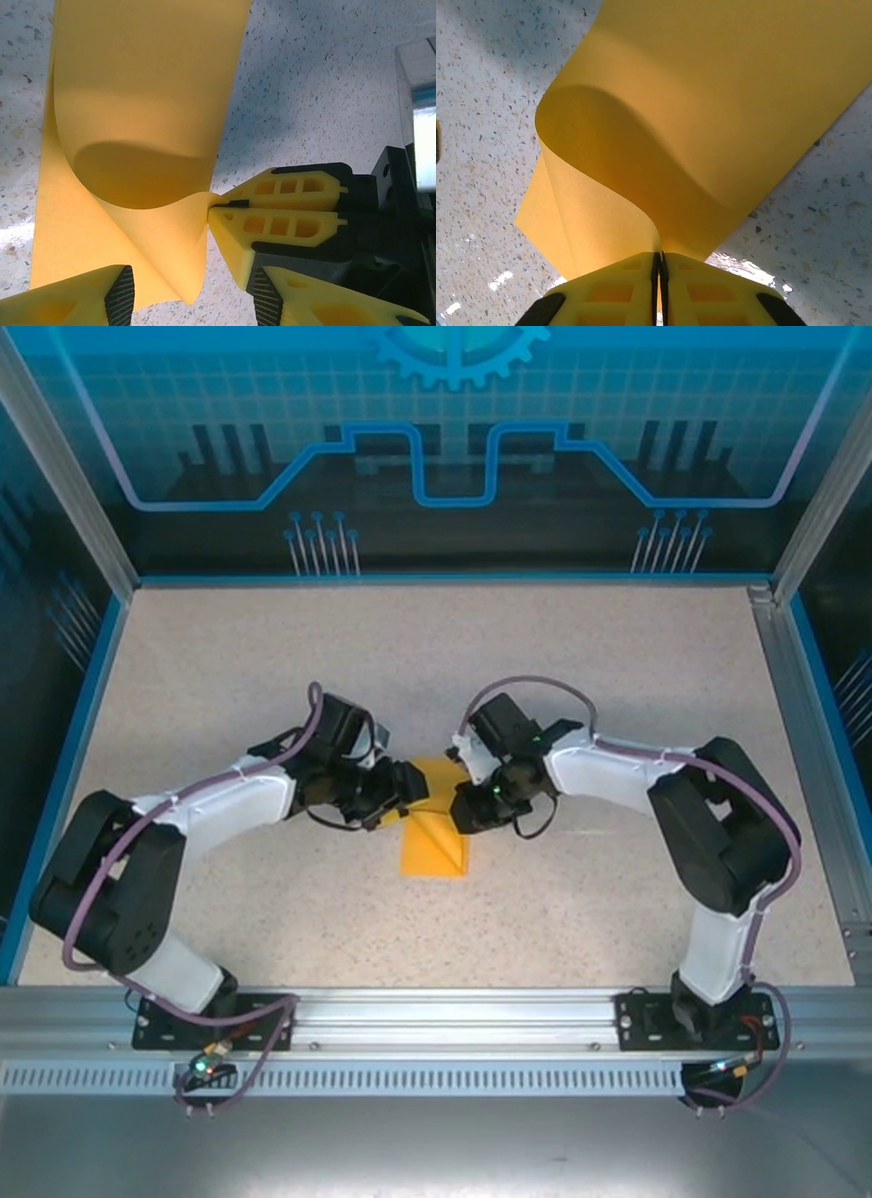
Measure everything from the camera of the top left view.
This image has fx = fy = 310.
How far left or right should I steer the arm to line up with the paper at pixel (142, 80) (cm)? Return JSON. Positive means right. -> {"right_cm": -2}
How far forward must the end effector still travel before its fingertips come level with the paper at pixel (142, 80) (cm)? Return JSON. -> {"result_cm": 7}
